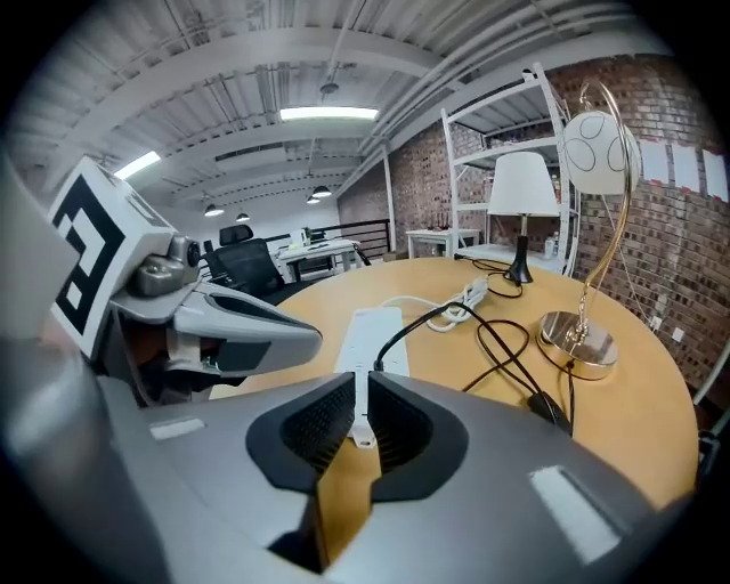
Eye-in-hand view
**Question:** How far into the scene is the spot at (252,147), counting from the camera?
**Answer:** I'd say 2.28m.

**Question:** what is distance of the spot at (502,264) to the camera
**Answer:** Maybe 0.57m.

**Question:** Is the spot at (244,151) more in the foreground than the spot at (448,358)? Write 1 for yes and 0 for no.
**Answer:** 0

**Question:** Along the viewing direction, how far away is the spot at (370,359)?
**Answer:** That's 0.21m.

